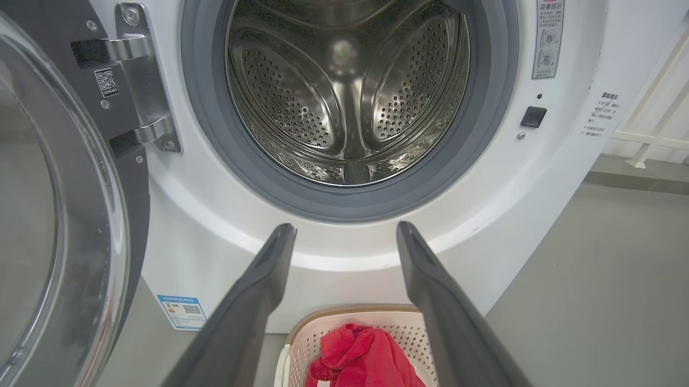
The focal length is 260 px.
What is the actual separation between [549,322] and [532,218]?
496 millimetres

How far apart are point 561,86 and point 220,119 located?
0.351m

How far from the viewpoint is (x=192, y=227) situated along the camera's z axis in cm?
32.7

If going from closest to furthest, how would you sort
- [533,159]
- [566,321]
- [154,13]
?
[154,13], [533,159], [566,321]

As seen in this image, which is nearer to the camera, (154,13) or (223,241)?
(154,13)

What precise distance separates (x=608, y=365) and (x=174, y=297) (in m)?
0.928

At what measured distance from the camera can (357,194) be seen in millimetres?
376

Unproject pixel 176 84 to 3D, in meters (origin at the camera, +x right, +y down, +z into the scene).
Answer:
(-0.162, -0.118, 0.247)

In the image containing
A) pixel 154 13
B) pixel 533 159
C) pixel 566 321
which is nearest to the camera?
pixel 154 13

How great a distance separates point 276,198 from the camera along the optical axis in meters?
0.341

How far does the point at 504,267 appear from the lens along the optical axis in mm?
391

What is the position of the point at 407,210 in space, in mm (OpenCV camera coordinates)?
(87, 7, 364)

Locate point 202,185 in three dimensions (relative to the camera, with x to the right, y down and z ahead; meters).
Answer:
(-0.172, -0.025, 0.314)

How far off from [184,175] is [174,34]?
0.146 meters

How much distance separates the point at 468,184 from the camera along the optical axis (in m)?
0.332

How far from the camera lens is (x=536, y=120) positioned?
0.909 ft

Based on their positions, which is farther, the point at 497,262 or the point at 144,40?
the point at 497,262

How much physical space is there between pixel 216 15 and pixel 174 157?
0.500 feet

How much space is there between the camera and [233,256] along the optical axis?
1.175 ft

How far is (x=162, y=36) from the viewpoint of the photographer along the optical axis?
22.4cm

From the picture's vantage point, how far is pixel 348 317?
1.399ft

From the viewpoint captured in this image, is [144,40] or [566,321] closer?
[144,40]

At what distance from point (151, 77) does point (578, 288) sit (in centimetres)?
108.7
